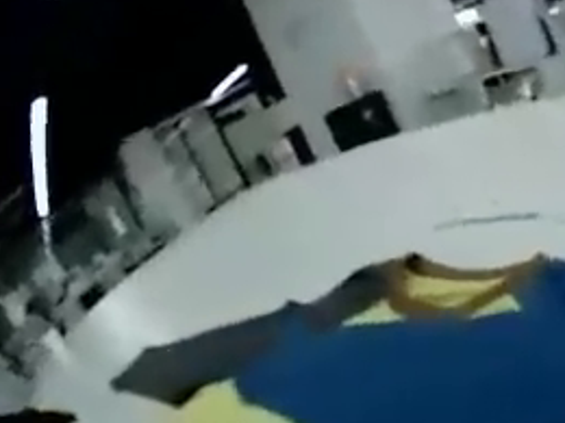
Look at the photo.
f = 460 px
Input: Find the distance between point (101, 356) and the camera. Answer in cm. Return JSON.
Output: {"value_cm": 82.4}
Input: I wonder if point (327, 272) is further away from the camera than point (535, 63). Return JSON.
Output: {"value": false}
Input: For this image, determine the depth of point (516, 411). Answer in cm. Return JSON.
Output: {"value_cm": 17.0}
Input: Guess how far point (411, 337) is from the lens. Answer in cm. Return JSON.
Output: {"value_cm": 27.2}
